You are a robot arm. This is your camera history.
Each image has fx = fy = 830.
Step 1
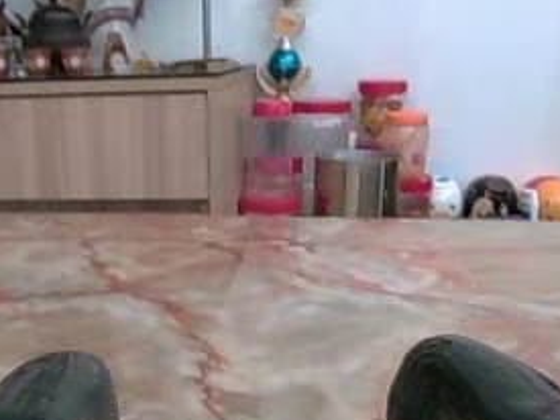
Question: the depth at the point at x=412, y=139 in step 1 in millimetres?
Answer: 1603

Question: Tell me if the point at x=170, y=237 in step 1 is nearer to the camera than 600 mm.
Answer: no

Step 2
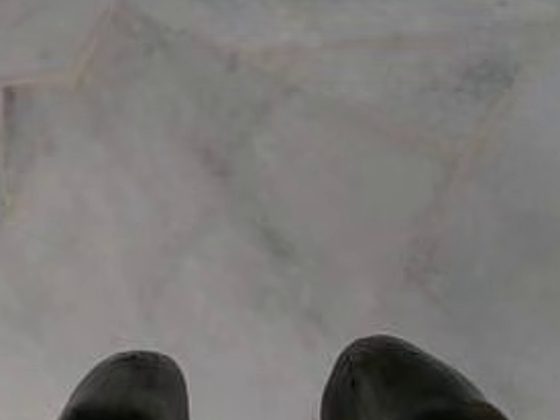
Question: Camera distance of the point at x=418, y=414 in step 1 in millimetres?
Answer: 98

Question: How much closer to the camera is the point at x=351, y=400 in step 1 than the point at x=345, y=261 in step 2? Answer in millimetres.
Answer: 179

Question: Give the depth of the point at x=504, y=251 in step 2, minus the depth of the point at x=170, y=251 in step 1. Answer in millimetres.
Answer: -218

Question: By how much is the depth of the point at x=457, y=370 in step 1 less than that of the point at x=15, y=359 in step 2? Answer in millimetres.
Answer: 619

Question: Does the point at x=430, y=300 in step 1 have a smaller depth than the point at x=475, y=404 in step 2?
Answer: no

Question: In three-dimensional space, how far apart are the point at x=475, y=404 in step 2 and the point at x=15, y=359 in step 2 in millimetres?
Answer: 688

